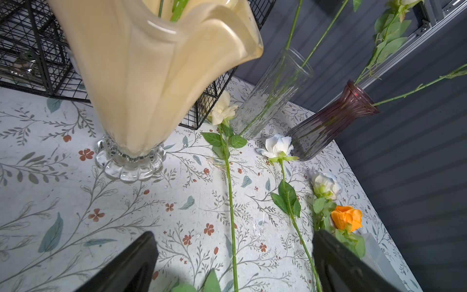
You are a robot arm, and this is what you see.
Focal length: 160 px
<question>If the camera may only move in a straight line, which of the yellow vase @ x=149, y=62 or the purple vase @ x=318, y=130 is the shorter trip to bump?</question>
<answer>the yellow vase</answer>
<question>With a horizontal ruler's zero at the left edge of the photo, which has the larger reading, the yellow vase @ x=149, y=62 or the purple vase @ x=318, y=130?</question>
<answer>the purple vase</answer>
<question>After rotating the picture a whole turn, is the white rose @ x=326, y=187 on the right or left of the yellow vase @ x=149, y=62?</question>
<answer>right</answer>
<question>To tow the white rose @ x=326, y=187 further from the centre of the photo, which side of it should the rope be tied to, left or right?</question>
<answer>right</answer>
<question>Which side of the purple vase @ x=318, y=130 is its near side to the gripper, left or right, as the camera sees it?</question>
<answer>left</answer>
